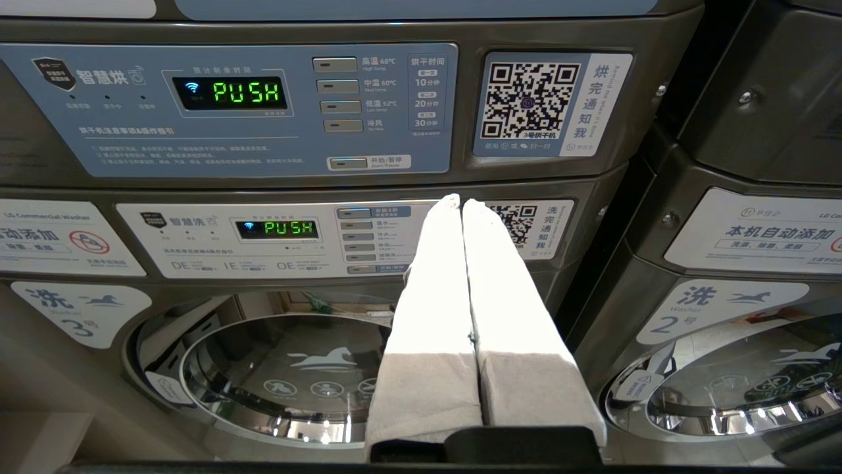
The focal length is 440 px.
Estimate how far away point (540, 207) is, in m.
0.394
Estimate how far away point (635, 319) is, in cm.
55.5
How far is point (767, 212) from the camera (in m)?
0.397
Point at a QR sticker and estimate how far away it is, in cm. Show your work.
Position in the image: (530, 86)
Endpoints: (485, 100), (570, 100)
Size in pixels = 570 - 485 = 85 px
Real size ≈ 6.2 cm
Depth = focal length · real size / size in pixels = 440 · 6.2 / 85 = 32.1 cm
